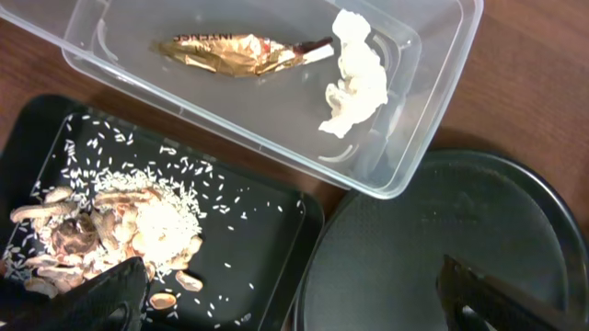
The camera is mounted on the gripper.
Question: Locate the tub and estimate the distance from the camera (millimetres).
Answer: (423, 138), 227 mm

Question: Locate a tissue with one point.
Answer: (354, 77)

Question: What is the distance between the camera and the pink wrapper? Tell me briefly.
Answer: I can't find the pink wrapper in this picture.

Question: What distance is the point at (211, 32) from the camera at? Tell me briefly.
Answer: The point at (211, 32) sits about 300 mm away.

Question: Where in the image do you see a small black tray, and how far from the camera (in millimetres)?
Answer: (277, 211), 313 mm

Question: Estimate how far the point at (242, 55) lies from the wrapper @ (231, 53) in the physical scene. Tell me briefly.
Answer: 10 mm or so.

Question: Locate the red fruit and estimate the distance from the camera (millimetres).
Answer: This photo doesn't show any red fruit.

